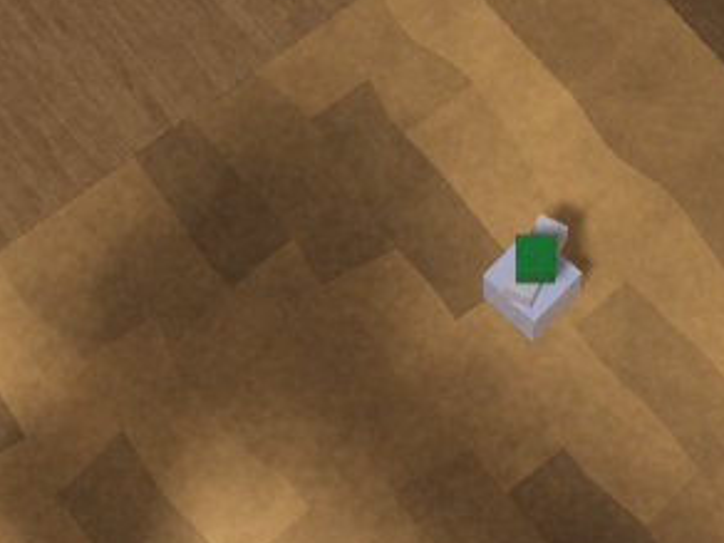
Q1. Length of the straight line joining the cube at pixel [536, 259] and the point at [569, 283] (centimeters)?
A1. 5.2 centimeters

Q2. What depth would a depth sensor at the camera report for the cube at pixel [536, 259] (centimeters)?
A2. 86.0 centimeters

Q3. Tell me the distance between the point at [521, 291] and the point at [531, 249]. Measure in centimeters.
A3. 3.3 centimeters

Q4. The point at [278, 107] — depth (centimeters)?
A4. 101.7 centimeters

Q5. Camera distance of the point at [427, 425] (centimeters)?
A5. 92.7 centimeters

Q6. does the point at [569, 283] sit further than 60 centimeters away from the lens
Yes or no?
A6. yes

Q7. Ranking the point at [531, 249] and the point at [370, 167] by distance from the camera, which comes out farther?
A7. the point at [370, 167]

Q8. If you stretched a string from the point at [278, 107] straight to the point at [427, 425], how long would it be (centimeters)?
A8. 26.2 centimeters

